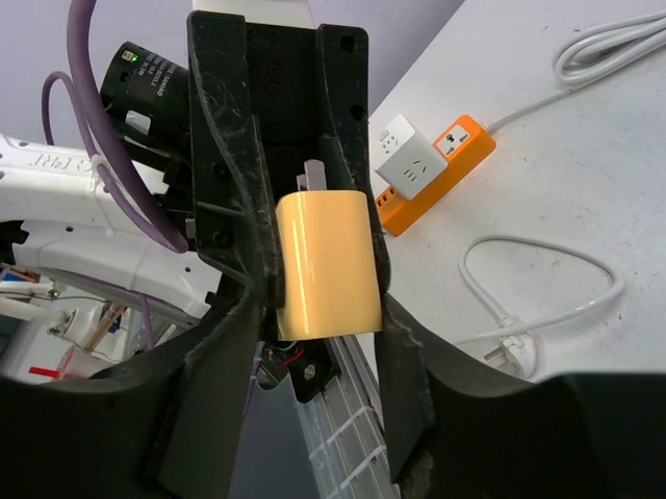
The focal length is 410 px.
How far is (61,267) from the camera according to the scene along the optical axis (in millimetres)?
406

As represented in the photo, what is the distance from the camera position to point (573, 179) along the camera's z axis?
0.363m

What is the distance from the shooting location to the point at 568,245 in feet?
1.110

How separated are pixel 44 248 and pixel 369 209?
0.378 m

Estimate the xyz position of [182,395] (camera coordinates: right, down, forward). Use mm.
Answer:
(-28, 26, 75)

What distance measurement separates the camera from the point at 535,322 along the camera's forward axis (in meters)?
0.317

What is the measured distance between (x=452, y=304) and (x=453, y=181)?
150mm

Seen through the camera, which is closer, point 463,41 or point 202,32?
point 202,32

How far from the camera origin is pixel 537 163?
1.311ft

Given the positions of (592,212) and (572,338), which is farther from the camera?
(592,212)

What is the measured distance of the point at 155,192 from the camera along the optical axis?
302mm

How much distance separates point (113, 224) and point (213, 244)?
20.1 cm

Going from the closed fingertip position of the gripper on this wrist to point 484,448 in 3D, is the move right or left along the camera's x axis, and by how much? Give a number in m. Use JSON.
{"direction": "right", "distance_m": 0.025}

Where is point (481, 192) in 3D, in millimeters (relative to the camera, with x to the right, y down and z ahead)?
(159, -68, 437)

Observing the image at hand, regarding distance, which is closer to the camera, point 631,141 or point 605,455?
point 605,455

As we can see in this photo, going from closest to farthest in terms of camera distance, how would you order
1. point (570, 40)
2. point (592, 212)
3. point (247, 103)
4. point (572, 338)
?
point (247, 103) < point (572, 338) < point (592, 212) < point (570, 40)

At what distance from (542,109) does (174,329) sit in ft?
2.690

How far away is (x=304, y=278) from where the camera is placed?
0.381 feet

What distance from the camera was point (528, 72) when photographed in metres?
0.466

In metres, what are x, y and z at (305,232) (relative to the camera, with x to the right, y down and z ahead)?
(-0.008, -0.007, 0.117)

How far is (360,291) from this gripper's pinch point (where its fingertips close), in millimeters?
36

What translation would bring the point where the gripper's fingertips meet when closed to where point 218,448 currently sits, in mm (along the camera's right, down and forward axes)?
(-21, 30, -52)

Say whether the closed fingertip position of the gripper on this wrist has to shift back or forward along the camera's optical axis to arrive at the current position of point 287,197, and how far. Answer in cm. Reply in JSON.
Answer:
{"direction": "back", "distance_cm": 2.9}

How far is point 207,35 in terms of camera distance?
15.6 cm

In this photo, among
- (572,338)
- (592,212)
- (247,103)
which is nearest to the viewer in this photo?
(247,103)

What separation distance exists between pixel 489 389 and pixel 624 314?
287 mm

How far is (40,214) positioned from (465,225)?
0.396 m
